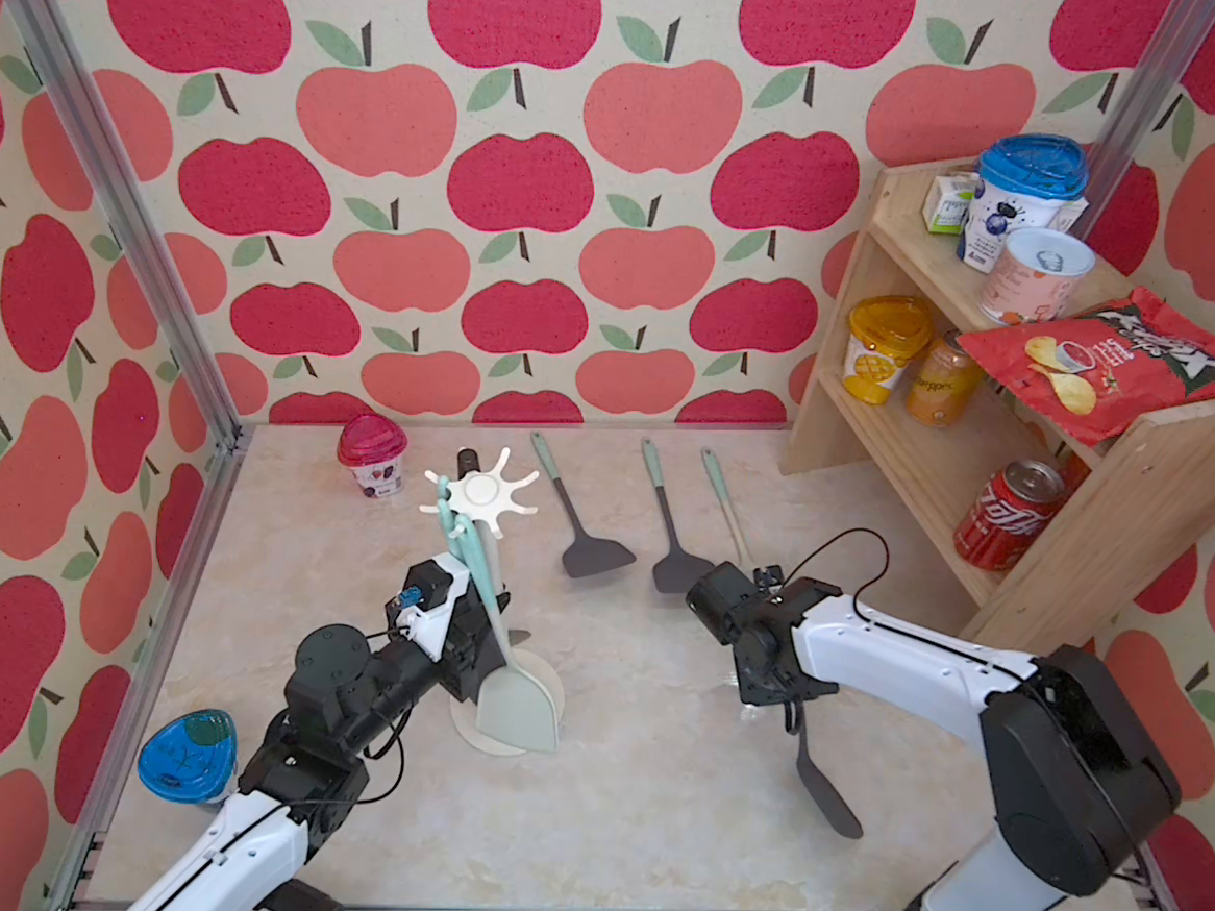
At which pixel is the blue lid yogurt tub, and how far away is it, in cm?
(1022, 182), 70.6 cm
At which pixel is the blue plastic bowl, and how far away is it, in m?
(190, 757), 0.792 m
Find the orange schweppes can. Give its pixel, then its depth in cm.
(942, 385), 88.4 cm
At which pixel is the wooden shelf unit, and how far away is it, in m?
(891, 398), 0.963 m
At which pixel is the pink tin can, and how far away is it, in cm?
(1033, 276), 68.1 cm
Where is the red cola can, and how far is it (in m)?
(1003, 520), 0.739 m
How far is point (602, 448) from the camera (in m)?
1.22
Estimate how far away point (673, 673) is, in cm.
96.3
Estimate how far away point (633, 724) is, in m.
0.93
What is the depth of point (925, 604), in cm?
105.3
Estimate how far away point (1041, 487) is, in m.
0.73
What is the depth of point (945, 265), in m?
0.79
